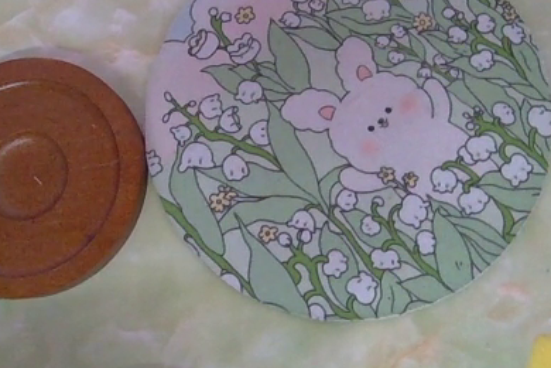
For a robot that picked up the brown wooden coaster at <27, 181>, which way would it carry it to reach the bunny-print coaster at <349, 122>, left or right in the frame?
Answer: right
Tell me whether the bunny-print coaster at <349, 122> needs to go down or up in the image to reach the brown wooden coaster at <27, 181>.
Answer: down
